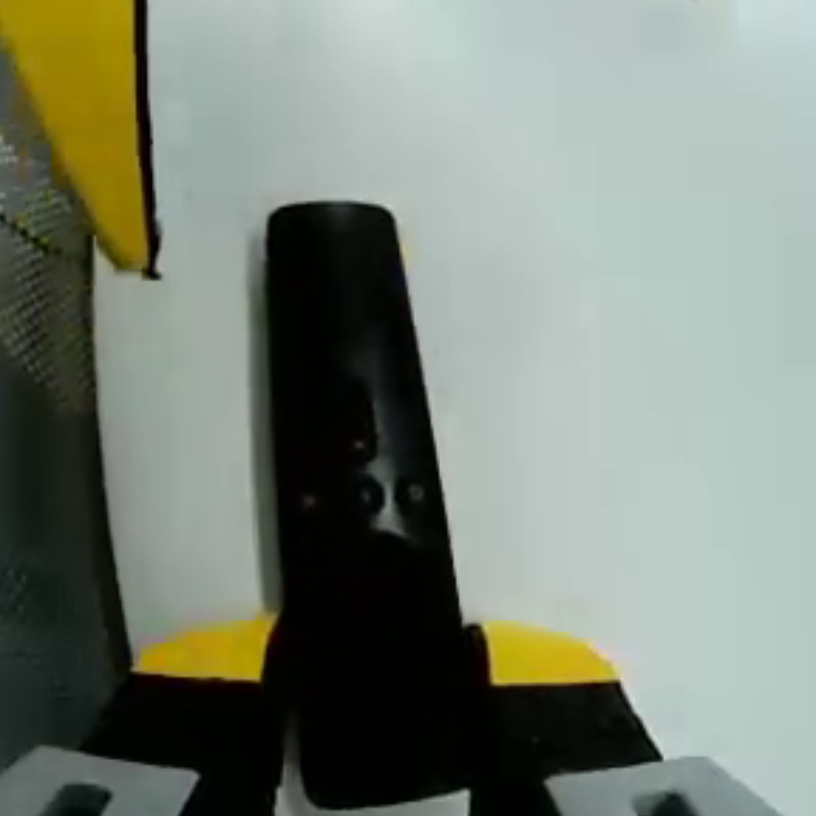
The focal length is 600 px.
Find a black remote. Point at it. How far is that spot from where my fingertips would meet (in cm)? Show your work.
Where the fingertips would meet: pixel (416, 573), depth ≈ 12.8 cm
Black remote: pixel (372, 647), depth ≈ 10.9 cm
Forward = object depth - fingertip depth = 10.9 - 12.8 = -1.9 cm
Right of the fingertips ≈ -1.0 cm
Down from the fingertips ≈ 0.9 cm
Distance = √(forward² + right² + down²) = √((-1.9)² + (-1.0)² + 0.9²) = 2.3 cm
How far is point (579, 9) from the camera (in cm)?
25.9
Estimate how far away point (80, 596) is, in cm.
13.3
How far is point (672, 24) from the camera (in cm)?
26.0
